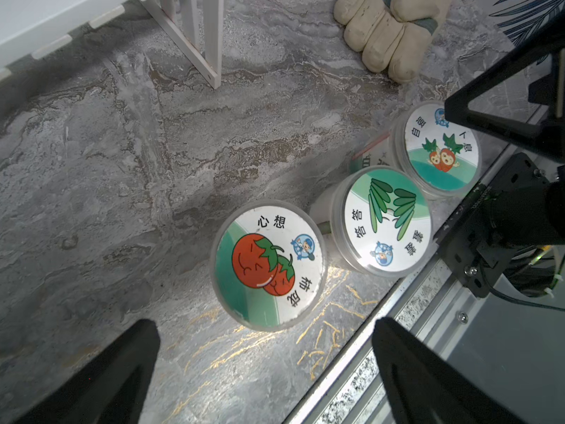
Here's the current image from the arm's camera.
Q1. The spot at (x=124, y=270) — depth? Round it. Reply in plain English.
A1. From where the picture was taken, the spot at (x=124, y=270) is about 21 centimeters away.

Q2. Length of the straight line joining the spot at (x=210, y=45) and the spot at (x=402, y=147)? Round it. Reply in plain English.
A2. A straight line from the spot at (x=210, y=45) to the spot at (x=402, y=147) would be 20 centimeters long.

Q3. i need the depth for the spot at (x=297, y=19)
Round it. Reply in plain English.
A3. The z-distance from the camera to the spot at (x=297, y=19) is 30 centimeters.

Q4. Can you tell how much farther the camera is from the spot at (x=292, y=168) than from the spot at (x=402, y=147)? Round it. Reply in plain English.
A4. Measured from the camera, the spot at (x=292, y=168) sits behind the spot at (x=402, y=147) by 6 centimeters.

Q5. Find the real distance, not the image one, between the spot at (x=124, y=270) and the spot at (x=149, y=274). Round it. Reply in plain English.
A5. distance from the spot at (x=124, y=270) to the spot at (x=149, y=274) is roughly 2 centimeters

Q6. the depth at the spot at (x=149, y=274)? Round it. Reply in plain English.
A6. The spot at (x=149, y=274) has a depth from the camera of 22 centimeters.

Q7. Estimate the true distance between the spot at (x=292, y=168) and the spot at (x=95, y=349). Round it. Reply in plain English.
A7. Straight-line distance, the spot at (x=292, y=168) to the spot at (x=95, y=349): 25 centimeters.

